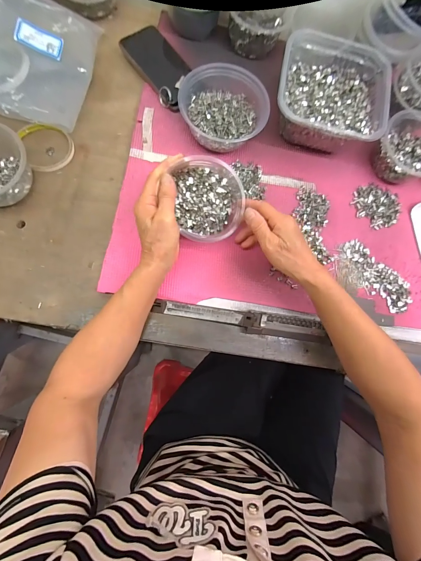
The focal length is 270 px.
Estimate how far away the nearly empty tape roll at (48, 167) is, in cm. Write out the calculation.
Edge pixels: (20, 138), (71, 138)
Real span ≈ 8.2 cm
Span in the image = 71 − 20 = 51 px
Distance = focal length × real span ÷ span in the image = 270 × 8.2 ÷ 51 = 43.4 cm
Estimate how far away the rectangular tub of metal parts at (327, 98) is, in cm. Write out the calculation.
Edge pixels: (328, 34), (328, 153)
Real span ≈ 20.1 cm
Span in the image = 153 − 34 = 119 px
Distance = focal length × real span ÷ span in the image = 270 × 20.1 ÷ 119 = 45.6 cm
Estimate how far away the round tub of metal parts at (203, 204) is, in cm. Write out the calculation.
Edge pixels: (207, 156), (207, 242)
Real span ≈ 12.4 cm
Span in the image = 242 − 156 = 86 px
Distance = focal length × real span ÷ span in the image = 270 × 12.4 ÷ 86 = 38.9 cm
